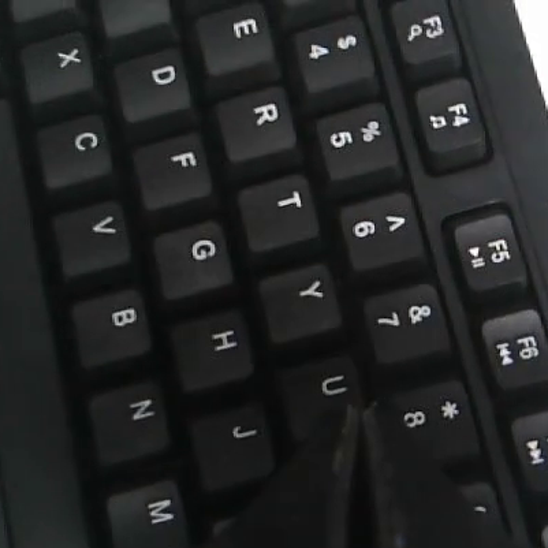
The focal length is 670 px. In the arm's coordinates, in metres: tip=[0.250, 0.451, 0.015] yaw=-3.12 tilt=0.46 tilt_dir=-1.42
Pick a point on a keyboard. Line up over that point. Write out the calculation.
Keyboard: at (235, 222)
Where the gripper would land: (361, 483)
Error right in the picture ~ -0.027 m
Error up in the picture ~ 0.051 m
Picture right, in the arm's axes = (cos(yaw), sin(yaw)) = (cos(-3.12), sin(-3.12)) = (-1.000, -0.022)
Picture up, in the arm's axes = (-sin(yaw), cos(yaw)) = (0.022, -1.000)
Move = error right * picture right + error up * picture up = -0.027 * (-1.000, -0.022) + 0.051 * (0.022, -1.000) = (0.028, -0.050) m
Target = tip + move = (0.250, 0.451) + (0.028, -0.050) = (0.278, 0.401) m
Distance to move = sqrt(0.028**2 + (-0.050)**2) = 0.057 m
Lined up to begin with (within 0.02 m)? 0.057 >= 0.02, so no
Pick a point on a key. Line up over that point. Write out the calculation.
Key: at (129, 416)
Where the gripper would land: (361, 483)
Error right in the picture ~ -0.046 m
Error up in the picture ~ 0.012 m
Picture right, in the arm's axes = (cos(yaw), sin(yaw)) = (cos(-3.12), sin(-3.12)) = (-1.000, -0.022)
Picture up, in the arm's axes = (-sin(yaw), cos(yaw)) = (0.022, -1.000)
Move = error right * picture right + error up * picture up = -0.046 * (-1.000, -0.022) + 0.012 * (0.022, -1.000) = (0.046, -0.011) m
Target = tip + move = (0.250, 0.451) + (0.046, -0.011) = (0.296, 0.440) m
Distance to move = sqrt(0.046**2 + (-0.011)**2) = 0.047 m
Lined up to begin with (within 0.02 m)? 0.047 >= 0.02, so no
